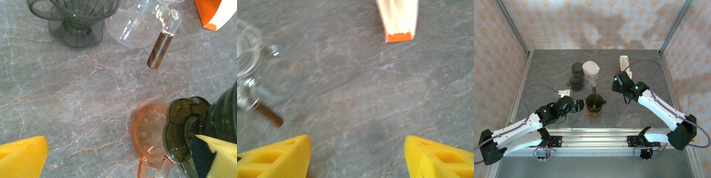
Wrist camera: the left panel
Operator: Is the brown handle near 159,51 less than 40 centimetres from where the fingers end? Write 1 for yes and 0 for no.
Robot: 1
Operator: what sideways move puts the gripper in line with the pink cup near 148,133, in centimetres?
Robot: right: 5.1
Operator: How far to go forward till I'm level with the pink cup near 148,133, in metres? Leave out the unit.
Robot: 0.121
